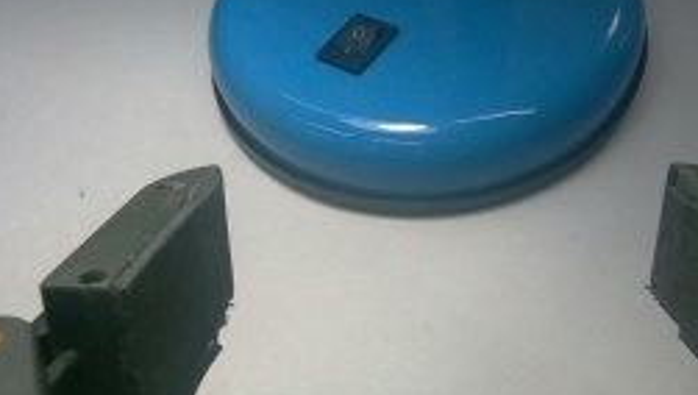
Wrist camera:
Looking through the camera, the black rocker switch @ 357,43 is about 6.8 inches away.
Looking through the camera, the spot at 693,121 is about 6.8 inches away.
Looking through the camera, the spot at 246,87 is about 7.0 inches away.
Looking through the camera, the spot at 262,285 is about 6.5 inches away.
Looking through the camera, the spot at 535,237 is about 6.3 inches away.
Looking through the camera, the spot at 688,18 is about 7.7 inches away.
